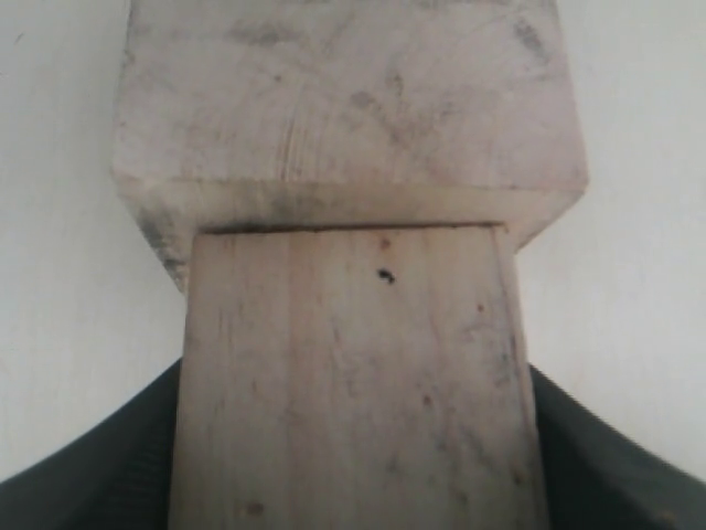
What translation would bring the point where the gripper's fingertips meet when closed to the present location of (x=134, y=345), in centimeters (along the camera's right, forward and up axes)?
(-5.9, 3.0, 0.4)

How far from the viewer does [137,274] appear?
157mm

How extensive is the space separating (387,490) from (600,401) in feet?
0.340

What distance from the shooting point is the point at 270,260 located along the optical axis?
87 mm

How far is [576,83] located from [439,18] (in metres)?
0.121

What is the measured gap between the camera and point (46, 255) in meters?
0.156

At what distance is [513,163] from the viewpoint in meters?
0.085

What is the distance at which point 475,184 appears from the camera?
83 millimetres

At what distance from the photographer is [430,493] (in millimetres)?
69

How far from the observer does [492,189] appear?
83 mm

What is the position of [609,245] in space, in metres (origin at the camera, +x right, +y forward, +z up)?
(0.082, 0.174, 0.000)

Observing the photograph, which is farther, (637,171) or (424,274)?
(637,171)

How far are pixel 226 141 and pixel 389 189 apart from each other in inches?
1.00

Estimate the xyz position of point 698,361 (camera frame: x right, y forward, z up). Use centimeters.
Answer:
(10.4, 16.4, -3.5)

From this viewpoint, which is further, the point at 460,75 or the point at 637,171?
the point at 637,171

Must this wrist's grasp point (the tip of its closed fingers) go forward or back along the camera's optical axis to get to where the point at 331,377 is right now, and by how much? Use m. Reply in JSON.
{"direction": "back", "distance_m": 0.038}

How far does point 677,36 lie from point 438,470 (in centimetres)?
19.9

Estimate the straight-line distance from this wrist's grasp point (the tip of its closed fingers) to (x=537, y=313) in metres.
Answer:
0.073

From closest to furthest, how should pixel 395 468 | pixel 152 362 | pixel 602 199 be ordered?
pixel 395 468
pixel 152 362
pixel 602 199

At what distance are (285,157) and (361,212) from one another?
1.5cm

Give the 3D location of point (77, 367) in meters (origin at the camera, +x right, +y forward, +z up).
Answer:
(-0.073, 0.147, -0.033)

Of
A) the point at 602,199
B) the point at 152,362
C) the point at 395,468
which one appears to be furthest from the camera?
the point at 602,199

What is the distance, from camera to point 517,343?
0.089m

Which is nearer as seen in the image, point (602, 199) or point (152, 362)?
point (152, 362)

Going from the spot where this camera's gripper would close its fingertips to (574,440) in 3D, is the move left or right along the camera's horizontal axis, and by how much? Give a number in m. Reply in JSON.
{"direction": "right", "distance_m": 0.032}

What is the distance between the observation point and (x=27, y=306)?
15.1 cm

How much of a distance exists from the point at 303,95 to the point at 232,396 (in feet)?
0.153
